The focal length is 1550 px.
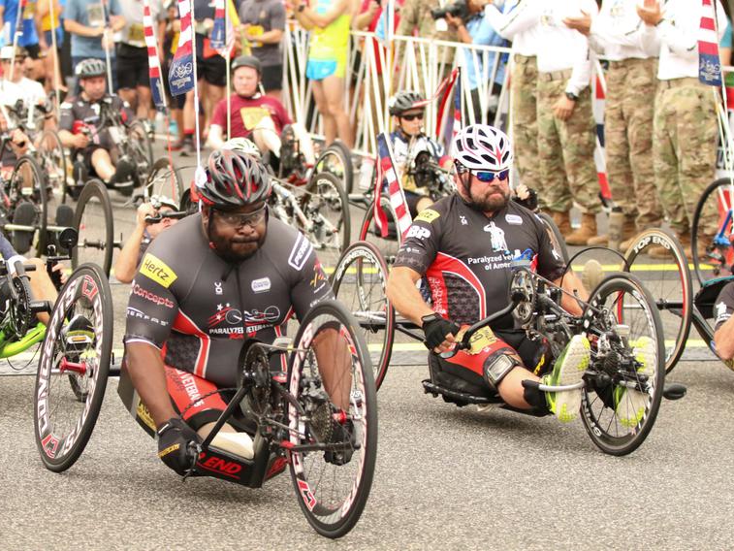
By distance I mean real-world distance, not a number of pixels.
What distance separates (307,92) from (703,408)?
37.2ft

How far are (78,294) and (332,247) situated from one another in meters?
5.75

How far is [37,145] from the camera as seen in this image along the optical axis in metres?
16.2

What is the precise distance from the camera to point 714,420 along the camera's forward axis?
7.99m

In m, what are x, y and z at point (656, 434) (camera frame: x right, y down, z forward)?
(1.44, 0.79, 7.69)

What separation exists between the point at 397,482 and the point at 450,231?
65.1 inches

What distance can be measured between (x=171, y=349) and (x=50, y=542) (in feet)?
3.69

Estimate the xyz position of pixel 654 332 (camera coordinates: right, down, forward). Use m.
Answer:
(1.31, 0.26, 7.09)

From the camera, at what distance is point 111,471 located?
6816mm

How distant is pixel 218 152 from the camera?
21.1 feet

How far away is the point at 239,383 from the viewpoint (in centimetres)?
632

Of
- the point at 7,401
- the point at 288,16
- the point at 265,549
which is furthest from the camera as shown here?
the point at 288,16

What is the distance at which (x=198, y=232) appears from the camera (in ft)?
21.2

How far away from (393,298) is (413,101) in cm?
426

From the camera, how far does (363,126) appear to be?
57.8 ft

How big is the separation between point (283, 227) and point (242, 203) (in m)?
0.38

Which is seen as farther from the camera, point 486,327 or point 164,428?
point 486,327

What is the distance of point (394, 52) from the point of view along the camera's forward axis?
664 inches

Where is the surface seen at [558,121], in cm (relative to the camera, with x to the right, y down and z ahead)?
(162, -130, 1311)

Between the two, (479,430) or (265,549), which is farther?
(479,430)

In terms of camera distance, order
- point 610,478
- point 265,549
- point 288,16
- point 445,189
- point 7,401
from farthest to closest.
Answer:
point 288,16 → point 445,189 → point 7,401 → point 610,478 → point 265,549

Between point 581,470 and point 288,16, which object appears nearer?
point 581,470

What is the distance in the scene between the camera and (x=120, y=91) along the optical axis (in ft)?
65.4
